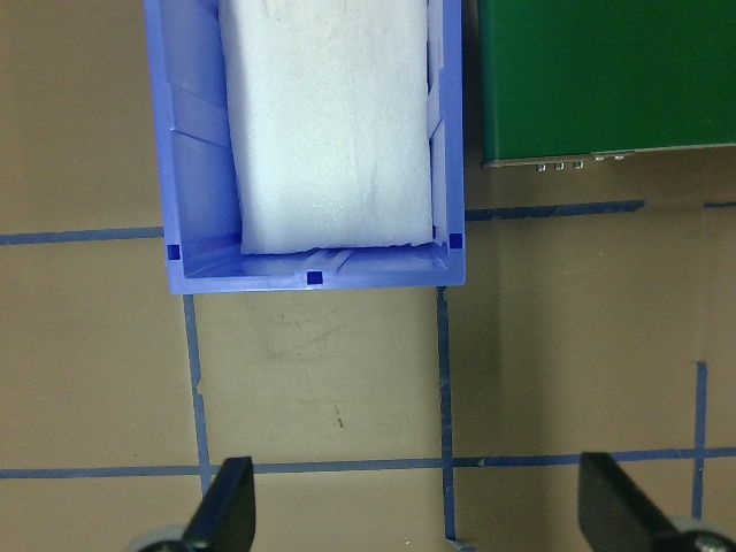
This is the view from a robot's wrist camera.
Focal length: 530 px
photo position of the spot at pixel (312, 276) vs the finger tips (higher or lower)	higher
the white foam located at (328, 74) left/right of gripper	left
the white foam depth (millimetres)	440
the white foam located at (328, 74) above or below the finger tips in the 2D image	above
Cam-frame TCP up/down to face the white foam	up
